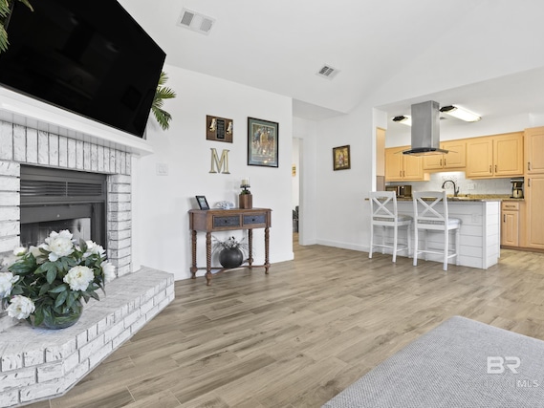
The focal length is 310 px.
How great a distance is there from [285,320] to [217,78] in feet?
9.38

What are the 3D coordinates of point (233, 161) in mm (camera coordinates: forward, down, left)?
(3936, -541, 485)

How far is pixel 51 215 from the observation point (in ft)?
6.63

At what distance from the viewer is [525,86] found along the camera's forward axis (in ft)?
14.4

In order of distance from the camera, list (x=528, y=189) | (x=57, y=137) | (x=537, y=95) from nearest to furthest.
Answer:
(x=57, y=137), (x=537, y=95), (x=528, y=189)

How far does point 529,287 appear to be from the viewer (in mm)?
3303

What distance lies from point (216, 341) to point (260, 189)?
251 cm

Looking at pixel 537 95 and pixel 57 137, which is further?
pixel 537 95

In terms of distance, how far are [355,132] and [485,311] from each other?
3592 mm

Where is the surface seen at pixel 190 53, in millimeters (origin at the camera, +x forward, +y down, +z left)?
(3338, -1609, 875)

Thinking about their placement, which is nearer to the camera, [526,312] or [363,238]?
[526,312]

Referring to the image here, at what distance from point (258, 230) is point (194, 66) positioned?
2.13 metres

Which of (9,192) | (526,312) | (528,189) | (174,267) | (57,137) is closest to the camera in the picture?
(9,192)

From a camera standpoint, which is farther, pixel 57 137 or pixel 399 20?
pixel 399 20

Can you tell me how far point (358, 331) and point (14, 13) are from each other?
2.63 meters

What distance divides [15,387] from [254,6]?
3.47 meters

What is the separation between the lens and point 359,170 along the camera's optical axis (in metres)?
5.41

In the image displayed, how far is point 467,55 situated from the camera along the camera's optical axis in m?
4.21

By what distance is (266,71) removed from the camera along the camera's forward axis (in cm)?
395

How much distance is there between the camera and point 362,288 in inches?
125

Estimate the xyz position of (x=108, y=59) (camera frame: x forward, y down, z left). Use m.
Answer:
(2.10, -0.98, 1.12)

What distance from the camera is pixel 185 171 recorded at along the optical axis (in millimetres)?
3530

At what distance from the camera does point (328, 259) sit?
4.63 metres
